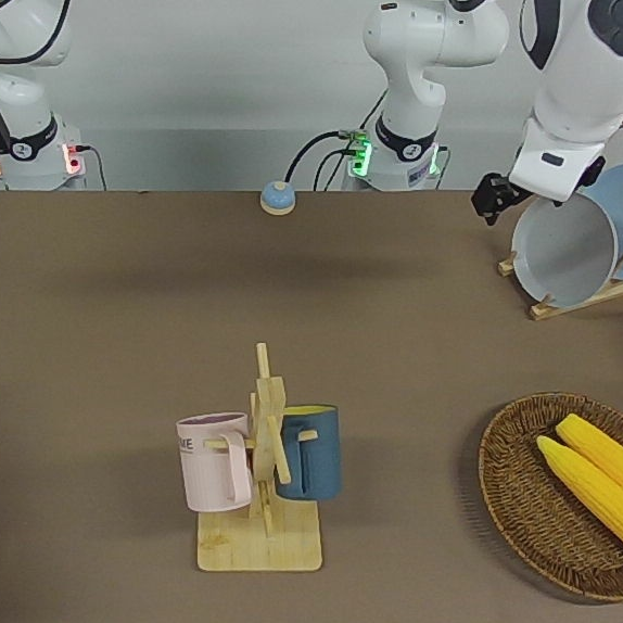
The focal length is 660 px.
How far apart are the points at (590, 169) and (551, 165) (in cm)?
15.8
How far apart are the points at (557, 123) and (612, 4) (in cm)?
12.3
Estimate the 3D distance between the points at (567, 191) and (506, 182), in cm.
11.7
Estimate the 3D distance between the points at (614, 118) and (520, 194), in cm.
16.7
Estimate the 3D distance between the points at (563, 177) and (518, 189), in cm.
11.9
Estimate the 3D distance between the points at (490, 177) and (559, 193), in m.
0.121
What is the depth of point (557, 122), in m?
0.680
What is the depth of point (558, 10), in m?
0.641
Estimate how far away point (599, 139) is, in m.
0.683
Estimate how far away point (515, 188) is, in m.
0.811
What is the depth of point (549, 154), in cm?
70.2
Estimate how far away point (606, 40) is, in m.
0.582
